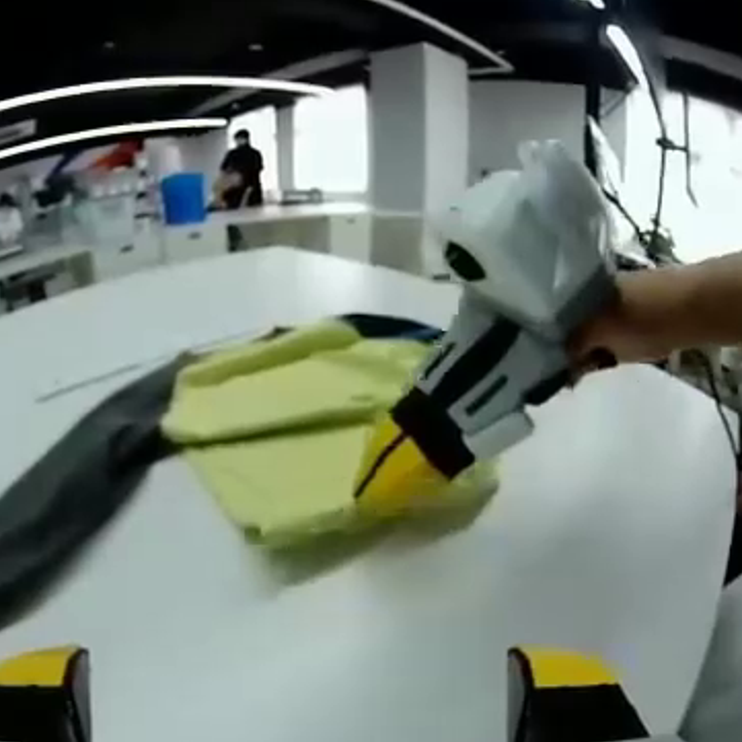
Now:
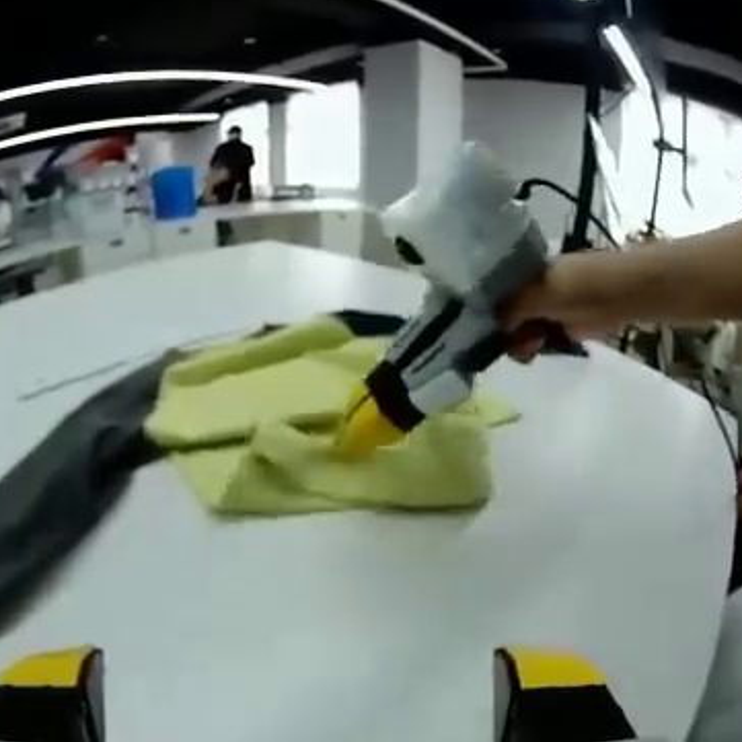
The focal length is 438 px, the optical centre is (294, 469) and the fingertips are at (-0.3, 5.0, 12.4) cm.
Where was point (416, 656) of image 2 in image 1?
[425, 647]
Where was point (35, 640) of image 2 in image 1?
[45, 630]
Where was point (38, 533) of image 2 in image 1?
[56, 526]
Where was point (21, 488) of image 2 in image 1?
[40, 484]
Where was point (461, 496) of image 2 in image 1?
[470, 497]
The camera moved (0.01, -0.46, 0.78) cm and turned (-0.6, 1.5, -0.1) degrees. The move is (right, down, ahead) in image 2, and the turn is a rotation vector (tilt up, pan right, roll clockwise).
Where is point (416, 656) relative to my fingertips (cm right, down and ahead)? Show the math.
Match in image 1: (425, 647)
Lens distortion: too large to triangulate
Depth by eye: about 18.3 cm
Right of the camera: about 5.6 cm
Down from the camera: about 8.6 cm
From the fingertips = (right, down, depth) - fingertips = (5.6, 8.6, 18.3) - (-0.3, 5.0, 12.4) = (5.9, 3.6, 5.9) cm
Between the fingers? no
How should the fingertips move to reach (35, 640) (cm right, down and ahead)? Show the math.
Match in image 1: (45, 630)
Lens distortion: too large to triangulate
Depth by eye: about 18.3 cm
Right of the camera: about -13.2 cm
Down from the camera: about 8.8 cm
From the fingertips = (right, down, depth) - fingertips = (-13.2, 8.8, 18.3) - (-0.3, 5.0, 12.4) = (-12.9, 3.8, 5.9) cm
Between the fingers? no
